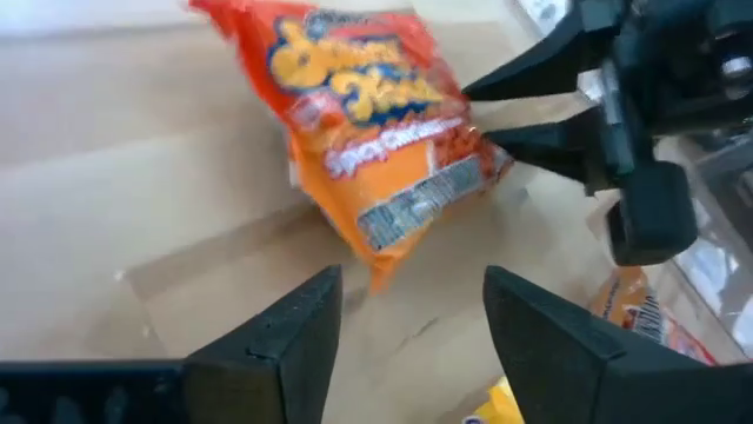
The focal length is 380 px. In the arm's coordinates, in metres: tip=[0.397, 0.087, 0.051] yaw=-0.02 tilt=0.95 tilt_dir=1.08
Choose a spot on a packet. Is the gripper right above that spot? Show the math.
Packet: at (365, 130)
Spot straight below the gripper: (329, 317)
Error right in the picture ~ -0.007 m (measured parallel to the ground, though from here the point appears right of the landing spot)
Error up in the picture ~ 0.065 m
Picture right, in the arm's axes = (cos(yaw), sin(yaw)) = (cos(-0.02), sin(-0.02)) = (1.000, -0.020)
Picture up, in the arm's axes = (-sin(yaw), cos(yaw)) = (0.020, 1.000)
Move = error right * picture right + error up * picture up = -0.007 * (1.000, -0.020) + 0.065 * (0.020, 1.000) = (-0.006, 0.065) m
Target = tip + move = (0.397, 0.087) + (-0.006, 0.065) = (0.391, 0.152) m
Length of the move = sqrt((-0.006)**2 + 0.065**2) = 0.065 m
Lined up (within 0.02 m)? 0.065 >= 0.02, so no
